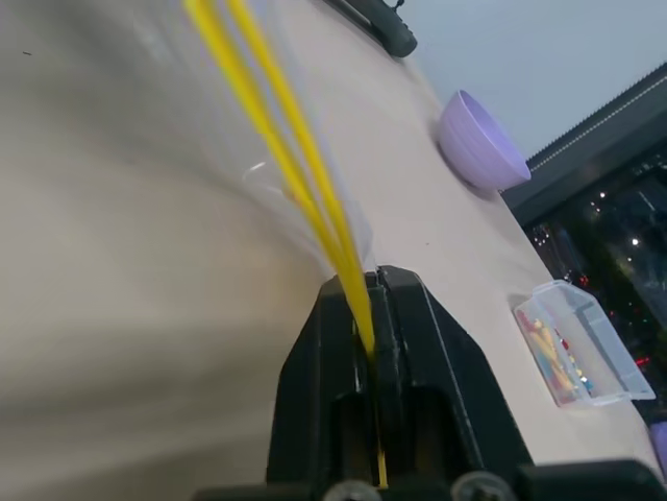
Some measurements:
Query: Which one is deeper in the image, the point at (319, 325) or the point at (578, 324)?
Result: The point at (578, 324)
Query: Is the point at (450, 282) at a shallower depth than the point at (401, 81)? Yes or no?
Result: Yes
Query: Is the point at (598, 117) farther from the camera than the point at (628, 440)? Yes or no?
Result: Yes
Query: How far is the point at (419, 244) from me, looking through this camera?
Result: Approximately 11.2 in
